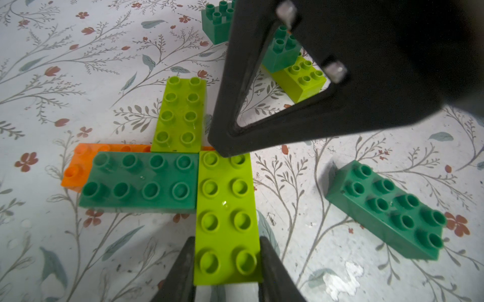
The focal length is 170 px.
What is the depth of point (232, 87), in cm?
6.6
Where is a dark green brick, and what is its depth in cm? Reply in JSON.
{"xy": [141, 180], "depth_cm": 9.6}
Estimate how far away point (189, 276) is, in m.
0.07
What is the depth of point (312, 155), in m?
0.15
